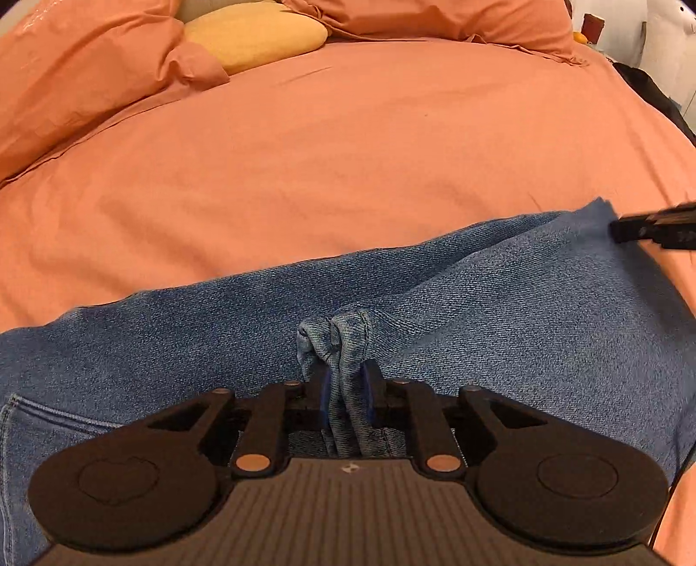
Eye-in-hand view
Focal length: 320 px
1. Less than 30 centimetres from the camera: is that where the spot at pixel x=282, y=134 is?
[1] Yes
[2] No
1
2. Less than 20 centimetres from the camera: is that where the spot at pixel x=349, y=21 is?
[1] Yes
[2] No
2
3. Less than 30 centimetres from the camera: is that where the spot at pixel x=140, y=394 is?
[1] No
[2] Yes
2
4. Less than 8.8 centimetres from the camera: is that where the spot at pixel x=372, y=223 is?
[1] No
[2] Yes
1
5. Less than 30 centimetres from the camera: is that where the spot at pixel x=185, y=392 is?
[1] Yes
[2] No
1
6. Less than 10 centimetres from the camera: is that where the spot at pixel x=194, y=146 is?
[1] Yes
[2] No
2
